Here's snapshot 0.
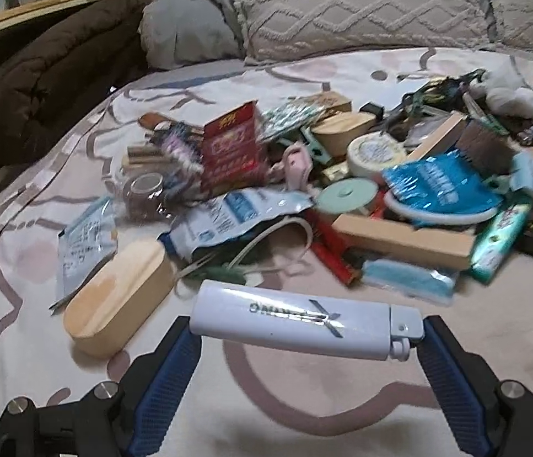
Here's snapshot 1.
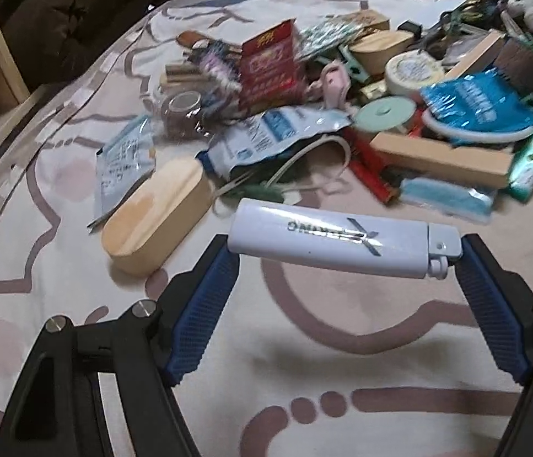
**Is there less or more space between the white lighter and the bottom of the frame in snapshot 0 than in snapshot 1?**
less

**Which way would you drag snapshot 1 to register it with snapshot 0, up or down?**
down

